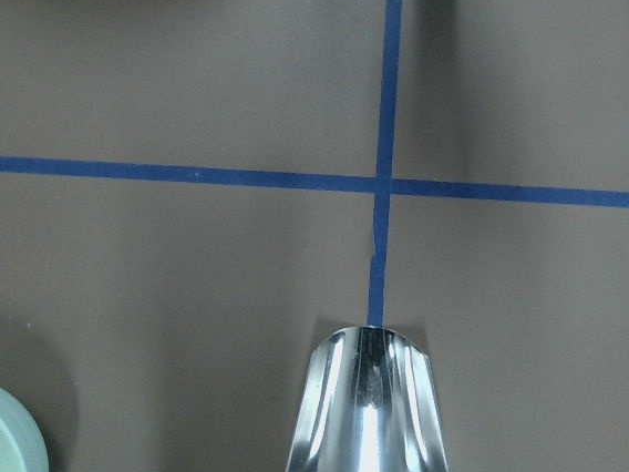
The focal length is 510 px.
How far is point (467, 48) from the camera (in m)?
0.323
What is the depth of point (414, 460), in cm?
29.7
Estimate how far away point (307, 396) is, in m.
0.305
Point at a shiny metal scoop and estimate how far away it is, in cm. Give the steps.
Position in the image: (368, 457)
Edges: (297, 422), (439, 422)
Span in the image = 439 − 297 = 142 px
Actual span ≈ 8.4 cm
Distance = focal length × actual span / span in the image = 510 × 8.4 / 142 = 30.2 cm
